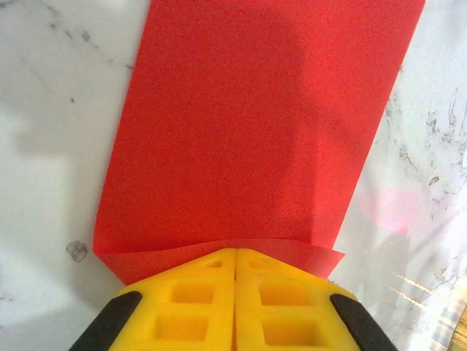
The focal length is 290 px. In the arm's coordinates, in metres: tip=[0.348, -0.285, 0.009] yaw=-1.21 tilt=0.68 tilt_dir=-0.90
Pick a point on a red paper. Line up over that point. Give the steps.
Red paper: pixel (257, 98)
Spot straight below the gripper: (235, 263)
Offset right in the image ≈ 0.005 m
Offset up in the image ≈ 0.054 m
Image right, in the arm's axes = (cos(yaw), sin(yaw)) = (cos(-1.21), sin(-1.21)) = (0.353, -0.936)
Image up, in the arm's axes = (-sin(yaw), cos(yaw)) = (0.936, 0.353)
Move = offset right × image right + offset up × image up = 0.005 × (0.353, -0.936) + 0.054 × (0.936, 0.353) = (0.052, 0.014) m
Goal = tip + move = (0.348, -0.285) + (0.052, 0.014) = (0.400, -0.271) m
Distance to move = √(0.052² + 0.014²) = 0.054 m
Lined up before moving (within 0.02 m)? 0.054 ≥ 0.02, so no
